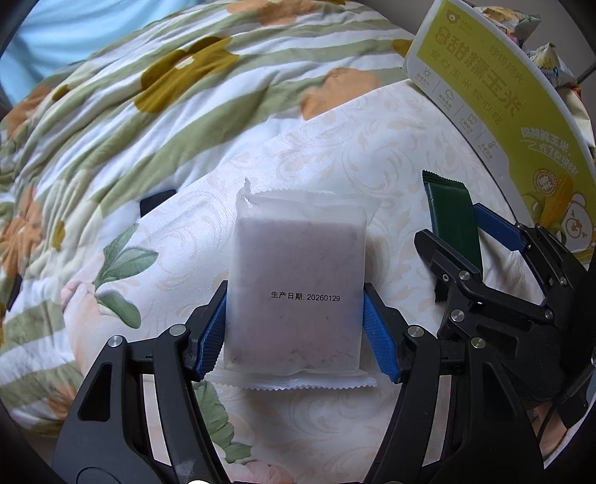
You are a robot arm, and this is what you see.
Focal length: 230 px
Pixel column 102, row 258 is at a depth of 123 mm.
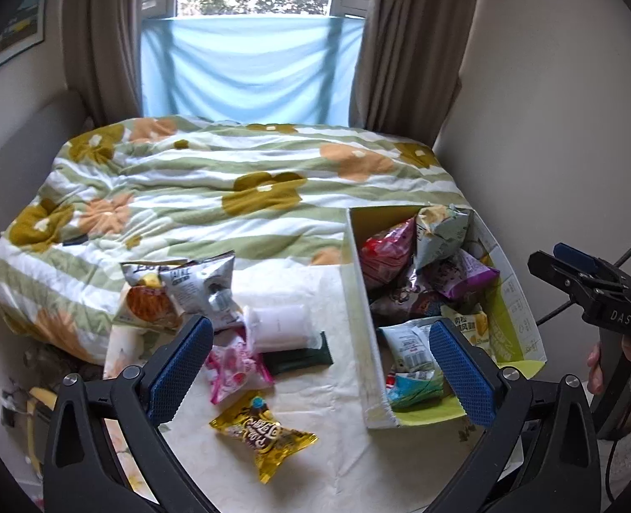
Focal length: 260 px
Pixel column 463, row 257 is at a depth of 386 mm.
